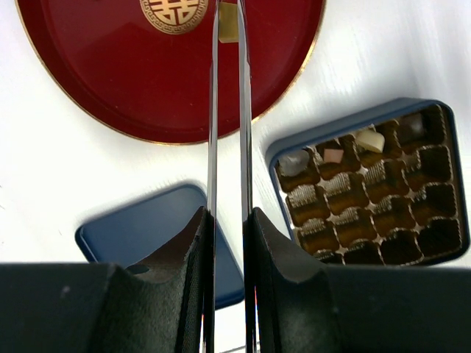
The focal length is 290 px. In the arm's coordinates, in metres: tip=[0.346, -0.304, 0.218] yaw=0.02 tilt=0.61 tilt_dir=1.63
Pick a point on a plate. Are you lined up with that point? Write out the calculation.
Plate: pixel (110, 74)
Spot straight below the gripper: (236, 147)
Gap right in the picture ≈ -0.140 m
Gap up in the picture ≈ 0.083 m
Picture right, in the arm's axes = (cos(yaw), sin(yaw)) = (cos(0.02), sin(0.02)) = (1.000, 0.020)
Picture up, in the arm's axes = (-sin(yaw), cos(yaw)) = (-0.020, 1.000)
Move = gap right * picture right + gap up * picture up = -0.140 * (1.000, 0.020) + 0.083 * (-0.020, 1.000) = (-0.142, 0.080) m
New position = tip + move = (0.346, -0.304) + (-0.142, 0.080) = (0.204, -0.224) m
Length of the move = sqrt((-0.142)^2 + 0.080^2) = 0.163 m
Lined up (within 0.02 m)? 0.163 >= 0.02, so no
